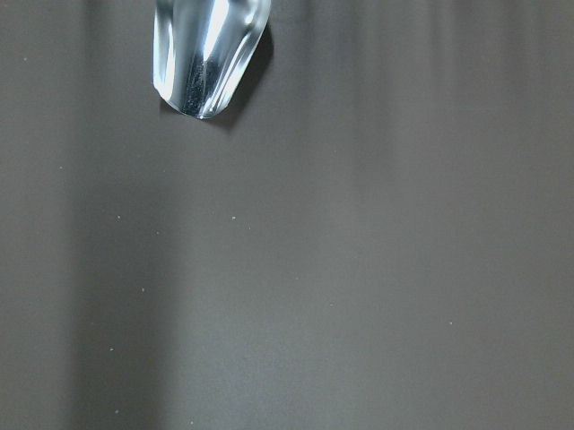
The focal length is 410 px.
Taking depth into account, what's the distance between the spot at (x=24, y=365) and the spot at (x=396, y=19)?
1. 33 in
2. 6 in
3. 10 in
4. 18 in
4

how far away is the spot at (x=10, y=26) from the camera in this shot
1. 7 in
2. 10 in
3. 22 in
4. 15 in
4

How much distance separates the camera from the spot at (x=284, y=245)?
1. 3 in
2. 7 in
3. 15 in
3

